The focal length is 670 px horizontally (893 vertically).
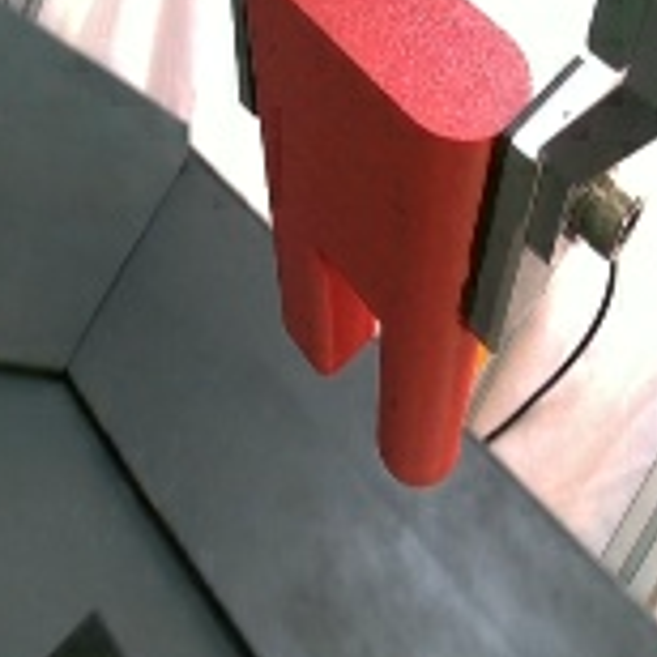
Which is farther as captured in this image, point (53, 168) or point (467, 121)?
point (53, 168)

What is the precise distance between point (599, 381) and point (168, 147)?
42.1 cm

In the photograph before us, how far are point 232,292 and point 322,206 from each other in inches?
16.97

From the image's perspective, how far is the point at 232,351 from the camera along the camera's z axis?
0.53 metres

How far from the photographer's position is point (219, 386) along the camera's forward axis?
20.15 inches

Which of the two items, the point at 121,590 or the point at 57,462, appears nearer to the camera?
the point at 121,590

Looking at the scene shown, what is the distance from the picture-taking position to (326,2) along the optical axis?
113 millimetres

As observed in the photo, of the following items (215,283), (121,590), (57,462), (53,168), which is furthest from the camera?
(215,283)

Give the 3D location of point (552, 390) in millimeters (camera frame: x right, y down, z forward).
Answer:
(191, 40, 568)

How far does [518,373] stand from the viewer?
0.59m

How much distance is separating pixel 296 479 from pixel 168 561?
0.10 meters

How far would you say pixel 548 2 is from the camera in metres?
0.60

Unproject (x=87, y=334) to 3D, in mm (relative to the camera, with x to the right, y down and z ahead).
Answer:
(-193, 4, 536)

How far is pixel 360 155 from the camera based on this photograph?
11.8 centimetres

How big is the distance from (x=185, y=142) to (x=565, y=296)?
375 millimetres

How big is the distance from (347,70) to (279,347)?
0.43 m

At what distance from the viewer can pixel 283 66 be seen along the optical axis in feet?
0.42

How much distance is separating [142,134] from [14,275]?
0.574 feet

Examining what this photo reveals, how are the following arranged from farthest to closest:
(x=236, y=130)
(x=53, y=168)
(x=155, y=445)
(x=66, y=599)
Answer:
1. (x=236, y=130)
2. (x=53, y=168)
3. (x=155, y=445)
4. (x=66, y=599)

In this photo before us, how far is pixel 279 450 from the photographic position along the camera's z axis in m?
0.48

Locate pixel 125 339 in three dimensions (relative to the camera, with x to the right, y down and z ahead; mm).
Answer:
(-161, 6, 534)

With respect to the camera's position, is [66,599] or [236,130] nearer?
[66,599]

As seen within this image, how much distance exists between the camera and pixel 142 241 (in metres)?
0.59
